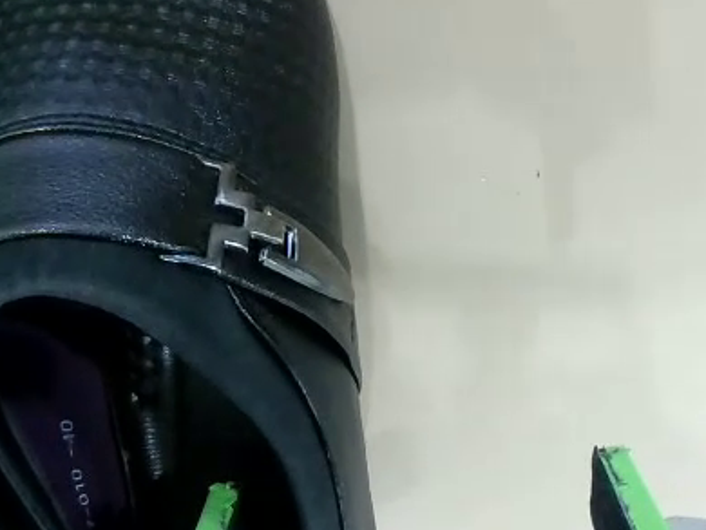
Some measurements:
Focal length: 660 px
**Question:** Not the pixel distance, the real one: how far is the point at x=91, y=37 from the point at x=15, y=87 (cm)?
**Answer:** Looks like 1.9 centimeters.

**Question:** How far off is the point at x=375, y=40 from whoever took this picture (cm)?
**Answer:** It's 18.4 centimeters away.

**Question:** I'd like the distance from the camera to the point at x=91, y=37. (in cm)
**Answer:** 12.2 centimeters from the camera.

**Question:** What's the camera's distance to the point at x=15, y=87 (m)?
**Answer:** Looks like 0.117 meters.

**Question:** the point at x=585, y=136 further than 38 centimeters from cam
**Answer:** No.

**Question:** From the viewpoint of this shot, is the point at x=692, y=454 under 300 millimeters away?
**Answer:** Yes.

